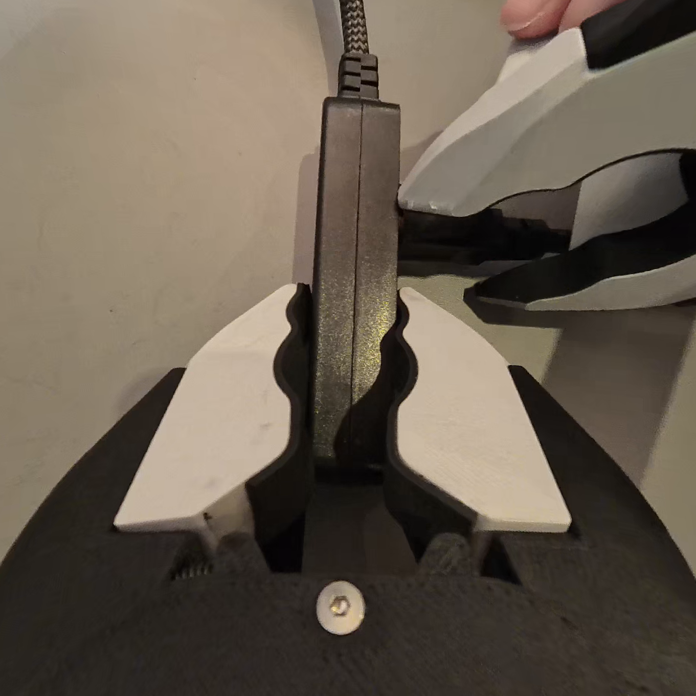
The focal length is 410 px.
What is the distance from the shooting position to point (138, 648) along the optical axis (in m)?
0.049

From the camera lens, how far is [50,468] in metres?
0.141

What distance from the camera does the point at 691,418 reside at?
158 mm

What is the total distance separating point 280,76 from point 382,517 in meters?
0.172

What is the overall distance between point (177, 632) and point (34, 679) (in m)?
0.017

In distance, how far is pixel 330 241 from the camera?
0.377ft

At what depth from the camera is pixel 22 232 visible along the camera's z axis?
14.6 centimetres

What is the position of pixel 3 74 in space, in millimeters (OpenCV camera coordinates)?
(-129, -104, 151)

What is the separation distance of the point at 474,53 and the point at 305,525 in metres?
0.199

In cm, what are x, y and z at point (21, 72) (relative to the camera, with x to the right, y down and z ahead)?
(-12.3, -10.5, 15.1)

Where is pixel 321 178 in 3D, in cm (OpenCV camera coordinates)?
(-0.7, -5.0, 11.7)

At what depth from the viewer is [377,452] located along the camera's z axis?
11.3 cm

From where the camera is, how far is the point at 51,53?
15.3 cm

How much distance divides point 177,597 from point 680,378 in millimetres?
186

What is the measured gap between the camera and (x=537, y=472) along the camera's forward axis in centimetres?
7.1

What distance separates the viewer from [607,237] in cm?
11.8
